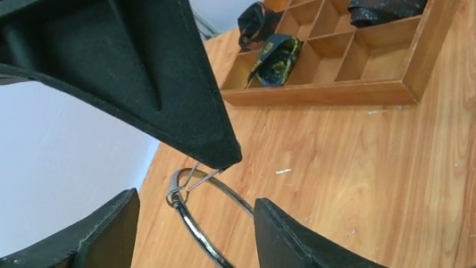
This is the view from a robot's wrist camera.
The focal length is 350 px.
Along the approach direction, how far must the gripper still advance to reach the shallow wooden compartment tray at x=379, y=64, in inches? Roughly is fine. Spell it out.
twelve inches

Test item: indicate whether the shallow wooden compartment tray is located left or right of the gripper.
right

